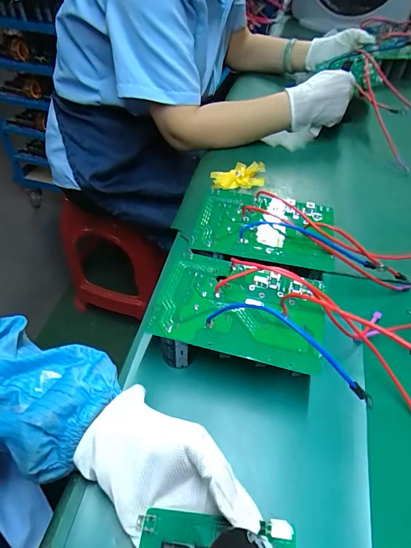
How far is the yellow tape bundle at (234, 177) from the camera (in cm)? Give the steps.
Edges: (210, 175), (265, 171)
Actual span ≈ 8.7 cm
Span in the image = sqrt((265 - 210)^2 + (175 - 171)^2) = 55 px
Focal length ≈ 360 px
Depth = focal length * actual span / span in the image = 360 * 8.7 / 55 = 56.9 cm
